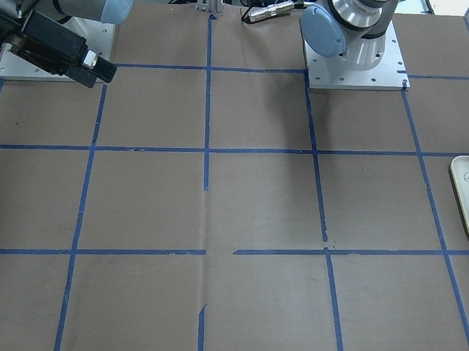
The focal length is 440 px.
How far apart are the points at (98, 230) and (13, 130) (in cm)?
32.9
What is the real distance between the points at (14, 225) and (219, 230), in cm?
40.4
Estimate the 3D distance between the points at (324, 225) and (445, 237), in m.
0.25
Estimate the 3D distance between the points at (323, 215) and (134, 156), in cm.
42.2
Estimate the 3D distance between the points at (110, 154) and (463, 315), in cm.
77.3
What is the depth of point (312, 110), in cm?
104.1
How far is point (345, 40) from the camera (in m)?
0.90
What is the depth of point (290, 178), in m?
0.95
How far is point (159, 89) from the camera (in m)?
1.05
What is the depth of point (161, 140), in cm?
98.1
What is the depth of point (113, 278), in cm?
82.0
